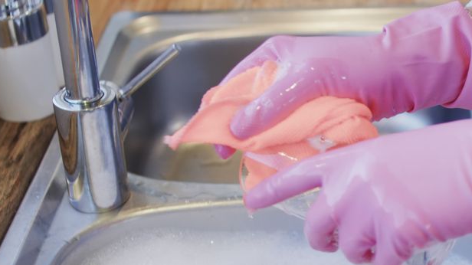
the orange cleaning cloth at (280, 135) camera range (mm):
830
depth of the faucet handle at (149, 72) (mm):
991
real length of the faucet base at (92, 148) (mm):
104
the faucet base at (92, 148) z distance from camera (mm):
937
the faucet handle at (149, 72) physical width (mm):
9
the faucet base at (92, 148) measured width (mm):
50
